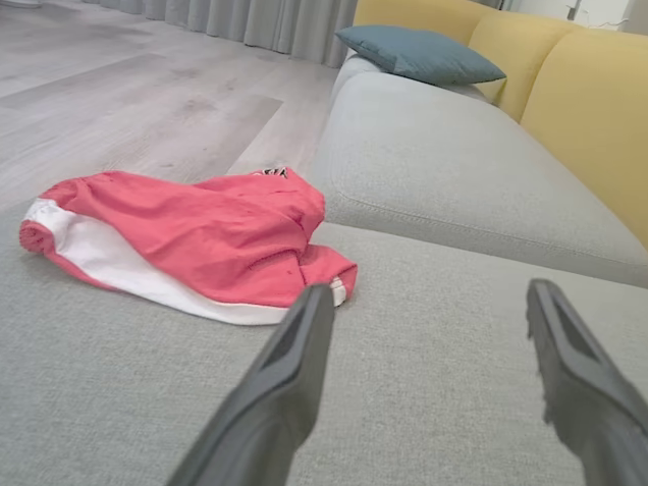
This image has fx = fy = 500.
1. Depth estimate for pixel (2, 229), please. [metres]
0.417
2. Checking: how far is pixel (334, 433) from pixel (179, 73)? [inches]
98.2
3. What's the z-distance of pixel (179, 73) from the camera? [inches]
98.5
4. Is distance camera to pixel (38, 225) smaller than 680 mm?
yes
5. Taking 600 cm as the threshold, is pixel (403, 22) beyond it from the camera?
no
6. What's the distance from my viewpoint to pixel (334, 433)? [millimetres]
266
